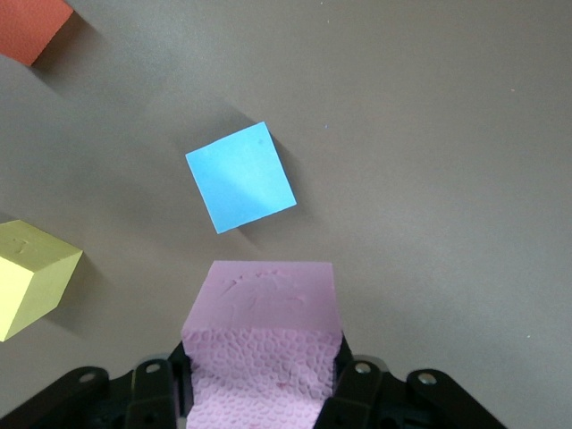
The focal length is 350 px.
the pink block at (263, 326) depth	12.5 centimetres
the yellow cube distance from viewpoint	25.7 centimetres
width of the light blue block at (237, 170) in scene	5.9 centimetres
